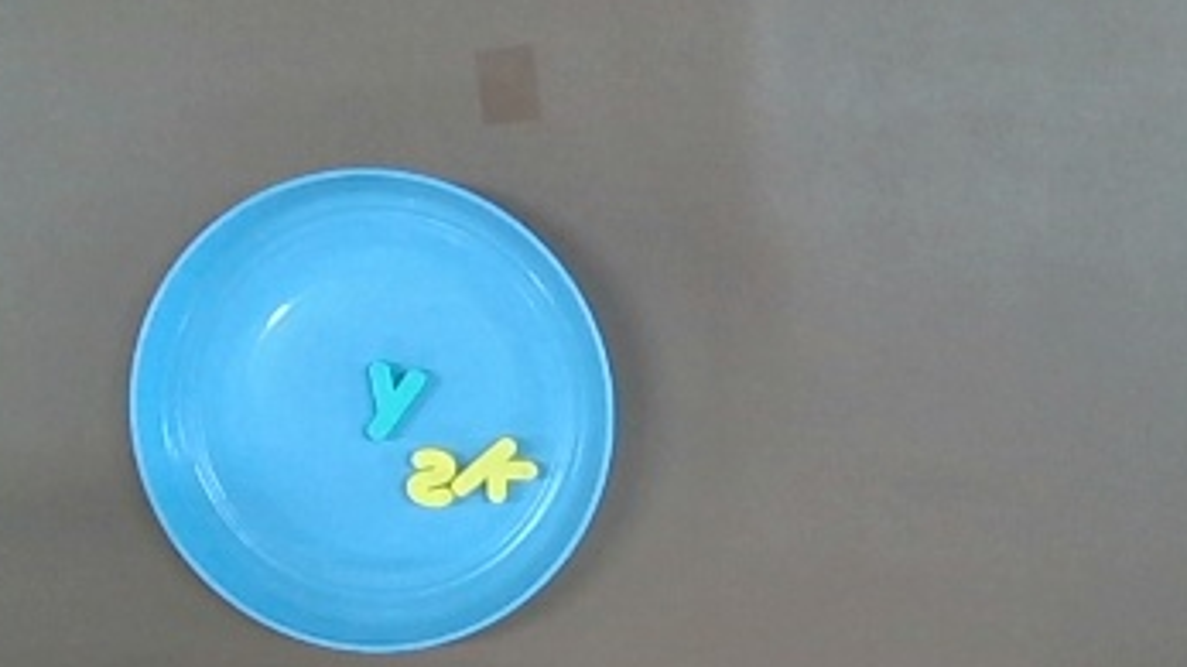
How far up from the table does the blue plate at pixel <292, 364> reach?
0.8 inches

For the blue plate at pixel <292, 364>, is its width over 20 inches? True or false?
False

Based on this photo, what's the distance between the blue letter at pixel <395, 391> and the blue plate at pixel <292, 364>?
1.8 inches

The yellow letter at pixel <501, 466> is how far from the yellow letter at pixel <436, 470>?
1.1 inches

